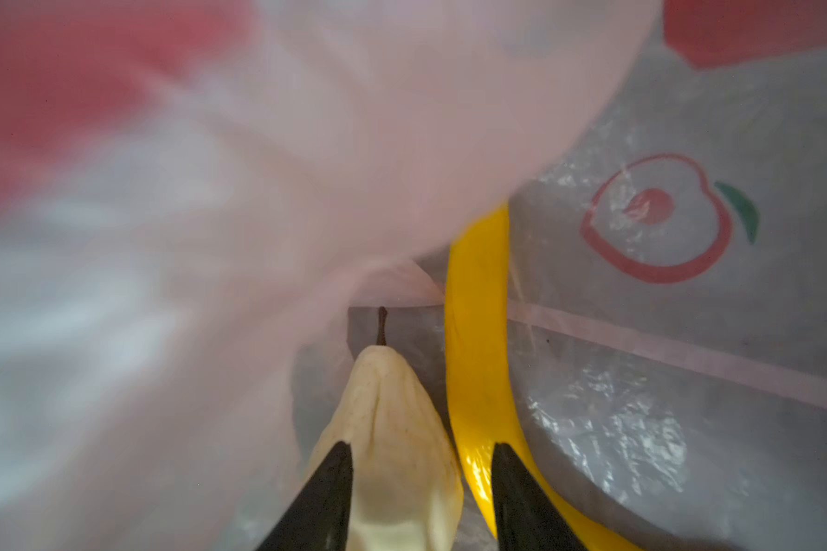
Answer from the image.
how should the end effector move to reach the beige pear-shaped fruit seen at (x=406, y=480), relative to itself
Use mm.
left by 7 mm; down by 16 mm; forward by 3 mm
